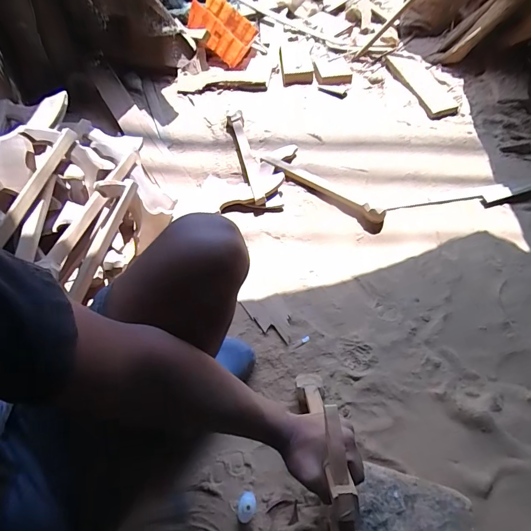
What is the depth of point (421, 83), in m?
1.202
